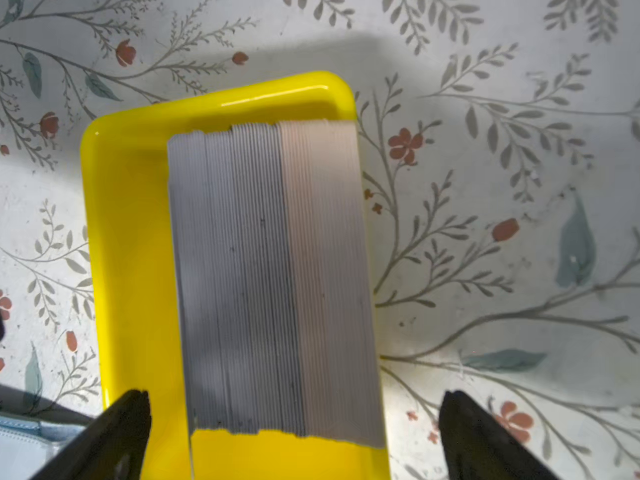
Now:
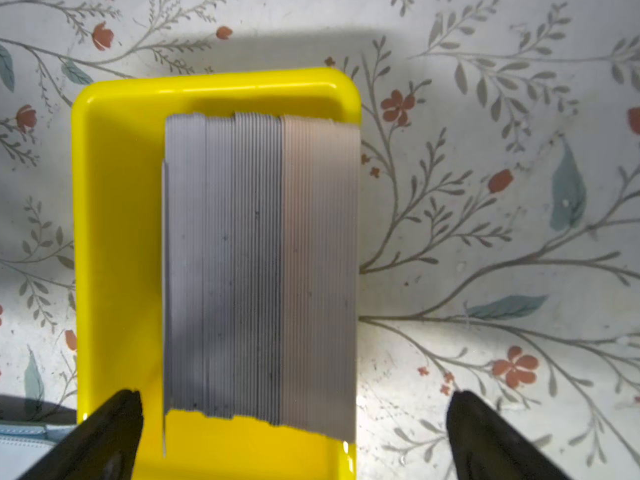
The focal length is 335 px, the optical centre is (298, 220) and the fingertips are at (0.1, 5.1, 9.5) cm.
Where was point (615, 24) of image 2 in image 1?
[638, 80]
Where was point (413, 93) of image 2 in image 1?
[422, 133]
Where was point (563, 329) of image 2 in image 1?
[562, 390]
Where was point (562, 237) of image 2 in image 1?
[567, 294]
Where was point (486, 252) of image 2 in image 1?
[485, 301]
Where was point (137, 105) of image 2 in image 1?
[145, 130]
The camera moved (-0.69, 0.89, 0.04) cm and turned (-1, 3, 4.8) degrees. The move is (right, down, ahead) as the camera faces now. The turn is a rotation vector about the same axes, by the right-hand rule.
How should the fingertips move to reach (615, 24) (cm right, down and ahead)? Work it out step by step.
Same point in image 1: (638, 80)
Lens distortion: small, but non-square pixels can throw off triangulation
Depth ≈ 12.2 cm
Right of the camera ≈ 11.6 cm
Down from the camera ≈ -6.7 cm
Offset = (right, down, depth) - fingertips = (11.6, -6.7, 12.2) - (0.1, 5.1, 9.5) = (11.5, -11.8, 2.7) cm
If I closed now, would that point be between the fingertips? no
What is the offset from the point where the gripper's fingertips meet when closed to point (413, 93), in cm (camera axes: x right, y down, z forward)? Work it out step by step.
Same point in image 1: (422, 133)
Lens distortion: small, but non-square pixels can throw off triangulation
Depth ≈ 13.4 cm
Right of the camera ≈ 4.6 cm
Down from the camera ≈ -4.7 cm
Offset = (right, down, depth) - fingertips = (4.6, -4.7, 13.4) - (0.1, 5.1, 9.5) = (4.5, -9.8, 3.9) cm
If I closed now, would that point be between the fingertips? no
